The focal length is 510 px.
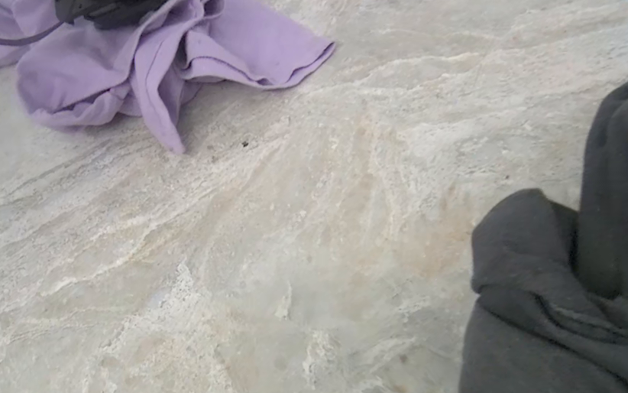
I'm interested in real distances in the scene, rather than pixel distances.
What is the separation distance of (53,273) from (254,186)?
158 millimetres

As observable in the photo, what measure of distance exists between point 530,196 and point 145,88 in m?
0.285

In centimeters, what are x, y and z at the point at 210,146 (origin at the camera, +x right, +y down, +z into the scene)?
(-8.3, -3.4, 41.3)

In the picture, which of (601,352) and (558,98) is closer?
(601,352)

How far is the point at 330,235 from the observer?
34.2 cm

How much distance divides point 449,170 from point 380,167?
47 mm

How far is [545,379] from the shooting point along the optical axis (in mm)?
176

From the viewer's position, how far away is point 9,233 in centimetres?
39.6

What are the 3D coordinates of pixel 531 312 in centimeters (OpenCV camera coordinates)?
(7.8, 4.1, 18.6)

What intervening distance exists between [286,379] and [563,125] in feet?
0.798

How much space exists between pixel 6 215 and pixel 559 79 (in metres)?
0.433

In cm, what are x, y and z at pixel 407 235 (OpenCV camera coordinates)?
(5.9, 2.6, 33.2)

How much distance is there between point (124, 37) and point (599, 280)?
373 millimetres

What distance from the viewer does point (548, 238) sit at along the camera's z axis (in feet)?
0.664

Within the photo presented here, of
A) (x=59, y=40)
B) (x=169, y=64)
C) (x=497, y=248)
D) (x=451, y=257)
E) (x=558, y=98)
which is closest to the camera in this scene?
(x=497, y=248)

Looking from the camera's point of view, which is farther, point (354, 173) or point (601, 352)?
point (354, 173)

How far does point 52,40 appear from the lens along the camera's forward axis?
437 mm

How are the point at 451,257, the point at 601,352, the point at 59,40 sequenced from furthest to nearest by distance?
the point at 59,40, the point at 451,257, the point at 601,352

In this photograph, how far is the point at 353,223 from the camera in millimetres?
345

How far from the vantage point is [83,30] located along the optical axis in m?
0.448

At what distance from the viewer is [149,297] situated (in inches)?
13.24

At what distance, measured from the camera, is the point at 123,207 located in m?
0.391

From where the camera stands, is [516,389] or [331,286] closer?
[516,389]
